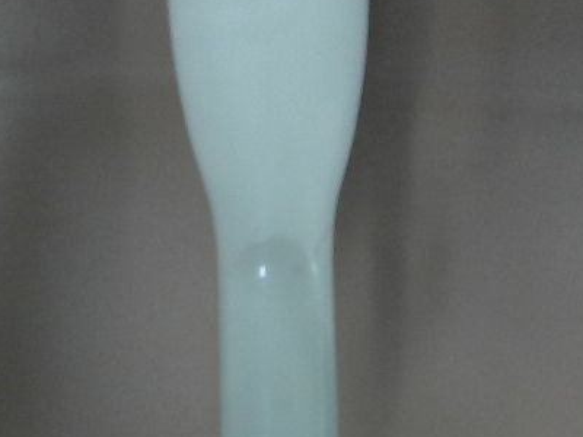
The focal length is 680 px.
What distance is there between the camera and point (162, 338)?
257 millimetres

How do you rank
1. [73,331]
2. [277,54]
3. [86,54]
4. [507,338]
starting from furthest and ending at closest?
[507,338], [73,331], [86,54], [277,54]

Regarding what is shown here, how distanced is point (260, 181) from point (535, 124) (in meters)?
0.158

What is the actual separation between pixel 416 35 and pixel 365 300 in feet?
0.322

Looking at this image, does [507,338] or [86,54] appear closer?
[86,54]

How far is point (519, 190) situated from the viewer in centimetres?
26.1

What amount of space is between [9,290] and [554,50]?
0.215 m

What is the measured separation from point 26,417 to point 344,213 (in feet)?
0.488

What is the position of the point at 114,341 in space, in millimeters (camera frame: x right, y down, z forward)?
(-68, 48, 255)

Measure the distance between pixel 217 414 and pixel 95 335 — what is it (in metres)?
0.059

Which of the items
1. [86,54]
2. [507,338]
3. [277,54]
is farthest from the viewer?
[507,338]

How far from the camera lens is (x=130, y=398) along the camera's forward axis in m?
0.261

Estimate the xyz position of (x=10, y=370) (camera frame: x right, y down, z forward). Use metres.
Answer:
(-0.109, 0.059, 0.252)

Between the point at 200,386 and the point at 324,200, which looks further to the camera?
the point at 200,386

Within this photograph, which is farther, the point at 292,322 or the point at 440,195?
the point at 440,195

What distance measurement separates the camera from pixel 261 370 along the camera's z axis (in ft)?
0.423

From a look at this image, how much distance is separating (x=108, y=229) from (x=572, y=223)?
0.174 m

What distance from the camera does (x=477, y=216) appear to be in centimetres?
26.1

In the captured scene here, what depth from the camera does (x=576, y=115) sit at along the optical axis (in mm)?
257

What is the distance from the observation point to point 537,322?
274 mm

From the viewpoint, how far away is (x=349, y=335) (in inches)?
10.46

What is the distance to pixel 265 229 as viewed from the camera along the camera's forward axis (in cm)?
13.1

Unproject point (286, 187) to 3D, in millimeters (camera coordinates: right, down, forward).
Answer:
(-1, -6, 132)
